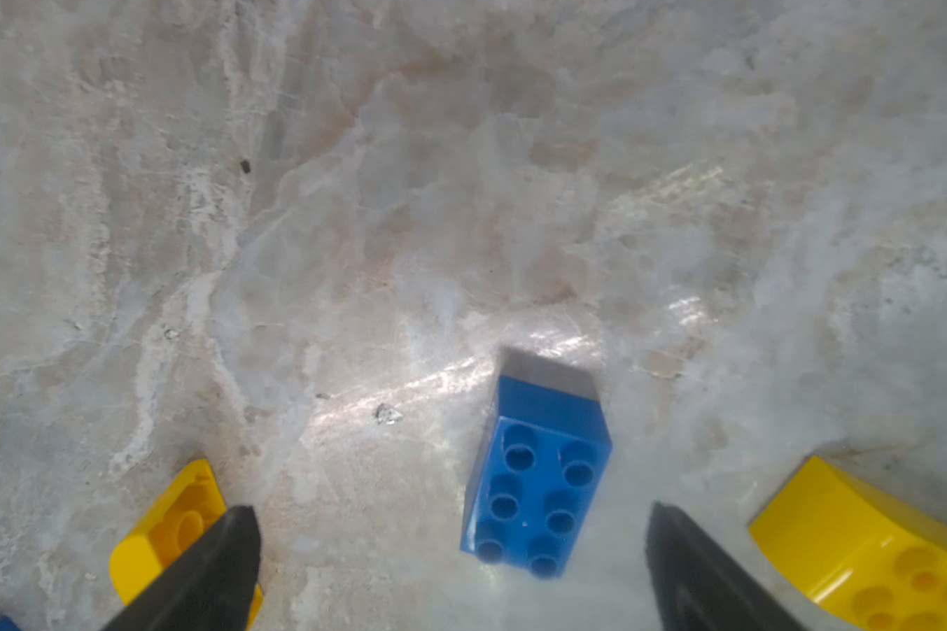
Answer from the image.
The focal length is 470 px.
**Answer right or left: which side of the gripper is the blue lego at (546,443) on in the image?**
right

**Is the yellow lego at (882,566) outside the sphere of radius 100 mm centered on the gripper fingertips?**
yes

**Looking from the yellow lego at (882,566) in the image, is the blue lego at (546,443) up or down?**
up

